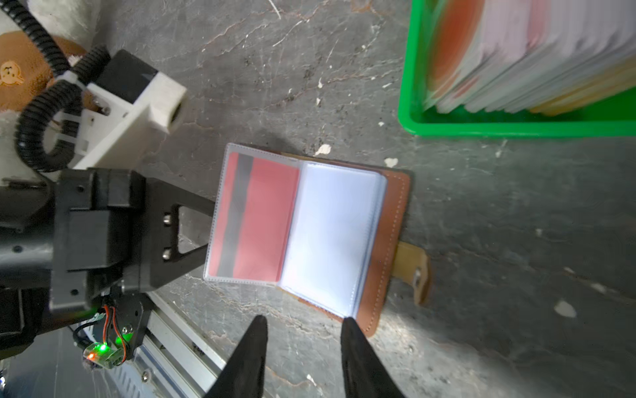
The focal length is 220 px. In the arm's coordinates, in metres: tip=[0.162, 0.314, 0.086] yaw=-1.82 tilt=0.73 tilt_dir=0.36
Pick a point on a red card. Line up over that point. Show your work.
Red card: at (265, 221)
Spot straight below the gripper: (345, 288)
Error right in the picture ≈ -0.051 m
Error up in the picture ≈ 0.044 m
Picture right, in the arm's axes = (cos(yaw), sin(yaw)) = (cos(-1.82), sin(-1.82)) = (-0.247, -0.969)
Picture up, in the arm's axes = (-sin(yaw), cos(yaw)) = (0.969, -0.247)
Move = error right × picture right + error up × picture up = -0.051 × (-0.247, -0.969) + 0.044 × (0.969, -0.247) = (0.055, 0.039) m
New position = tip + move = (0.162, 0.314) + (0.055, 0.039) = (0.217, 0.353) m
Distance to move = √(0.055² + 0.039²) = 0.067 m
Lined up before moving (within 0.02 m)? 0.067 ≥ 0.02, so no
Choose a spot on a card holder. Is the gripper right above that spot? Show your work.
Card holder: at (310, 231)
Spot straight below the gripper: (345, 288)
Error right in the picture ≈ -0.026 m
Error up in the picture ≈ 0.037 m
Picture right, in the arm's axes = (cos(yaw), sin(yaw)) = (cos(-1.82), sin(-1.82)) = (-0.247, -0.969)
Picture up, in the arm's axes = (-sin(yaw), cos(yaw)) = (0.969, -0.247)
Move = error right × picture right + error up × picture up = -0.026 × (-0.247, -0.969) + 0.037 × (0.969, -0.247) = (0.042, 0.016) m
New position = tip + move = (0.162, 0.314) + (0.042, 0.016) = (0.204, 0.330) m
Distance to move = √(0.042² + 0.016²) = 0.045 m
Lined up (within 0.02 m)? 0.045 ≥ 0.02, so no
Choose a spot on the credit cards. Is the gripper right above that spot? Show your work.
Credit cards: at (516, 58)
Spot straight below the gripper: (345, 288)
Error right in the picture ≈ 0.084 m
Error up in the picture ≈ 0.102 m
Picture right, in the arm's axes = (cos(yaw), sin(yaw)) = (cos(-1.82), sin(-1.82)) = (-0.247, -0.969)
Picture up, in the arm's axes = (-sin(yaw), cos(yaw)) = (0.969, -0.247)
Move = error right × picture right + error up × picture up = 0.084 × (-0.247, -0.969) + 0.102 × (0.969, -0.247) = (0.078, -0.107) m
New position = tip + move = (0.162, 0.314) + (0.078, -0.107) = (0.240, 0.207) m
Distance to move = √(0.078² + (-0.107)²) = 0.132 m
Lined up (within 0.02 m)? 0.132 ≥ 0.02, so no
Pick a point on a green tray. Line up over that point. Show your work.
Green tray: at (516, 129)
Spot straight below the gripper: (345, 288)
Error right in the picture ≈ 0.086 m
Error up in the picture ≈ 0.079 m
Picture right, in the arm's axes = (cos(yaw), sin(yaw)) = (cos(-1.82), sin(-1.82)) = (-0.247, -0.969)
Picture up, in the arm's axes = (-sin(yaw), cos(yaw)) = (0.969, -0.247)
Move = error right × picture right + error up × picture up = 0.086 × (-0.247, -0.969) + 0.079 × (0.969, -0.247) = (0.055, -0.103) m
New position = tip + move = (0.162, 0.314) + (0.055, -0.103) = (0.217, 0.211) m
Distance to move = √(0.055² + (-0.103)²) = 0.117 m
Lined up before moving (within 0.02 m)? 0.117 ≥ 0.02, so no
